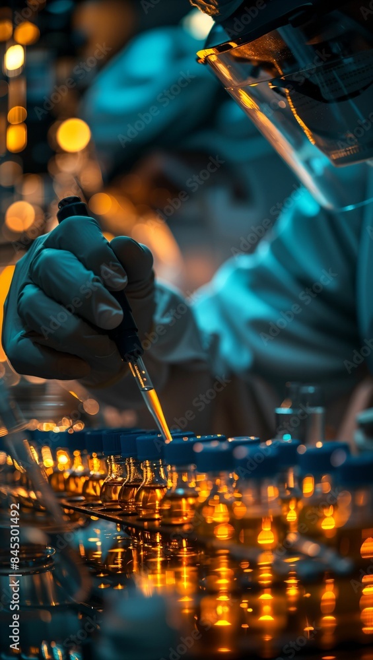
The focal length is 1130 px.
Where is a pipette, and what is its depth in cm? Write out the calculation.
Location: (124, 332)
Opposite edges: (68, 197), (168, 441)
Size in the image = √((168 − 68)² + (441 − 197)²) = 264 px
Real size ≈ 19.0 cm
Depth = focal length × real size / size in the image = 1130 × 19.0 / 264 = 81.3 cm
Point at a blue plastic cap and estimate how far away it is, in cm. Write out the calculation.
Location: (322, 458)
Opposite edges: (298, 464), (349, 450)
Size in the image = √((349 − 298)² + (464 − 450)²) = 53 px
Real size ≈ 3.3 cm
Depth = focal length × real size / size in the image = 1130 × 3.3 / 53 = 70.4 cm
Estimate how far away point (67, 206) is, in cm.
84.7
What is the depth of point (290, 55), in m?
0.773
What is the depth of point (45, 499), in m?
0.727
